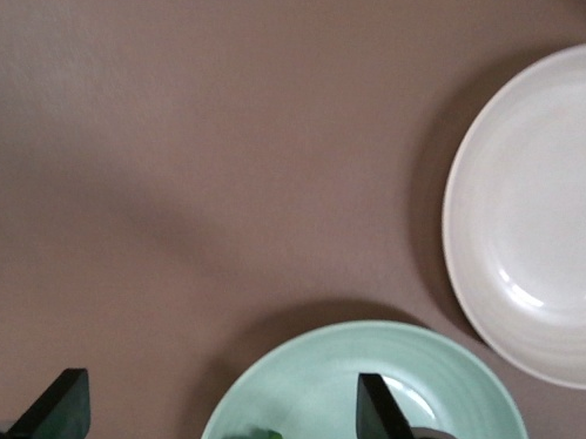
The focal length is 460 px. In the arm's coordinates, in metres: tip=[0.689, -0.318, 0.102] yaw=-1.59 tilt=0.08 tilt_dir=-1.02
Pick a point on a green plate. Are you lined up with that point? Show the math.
Green plate: pixel (297, 392)
Spot straight below the gripper: (222, 319)
Gap right in the image ≈ 0.044 m
Gap up in the image ≈ -0.045 m
Image right, in the arm's axes = (cos(yaw), sin(yaw)) = (cos(-1.59), sin(-1.59)) = (-0.019, -1.000)
Image up, in the arm's axes = (-sin(yaw), cos(yaw)) = (1.000, -0.019)
Move = gap right × image right + gap up × image up = 0.044 × (-0.019, -1.000) + (-0.045) × (1.000, -0.019) = (-0.046, -0.043) m
Target = tip + move = (0.689, -0.318) + (-0.046, -0.043) = (0.643, -0.361) m
Length of the move = √((-0.046)² + (-0.043)²) = 0.063 m
Lined up (within 0.02 m)? 0.063 ≥ 0.02, so no
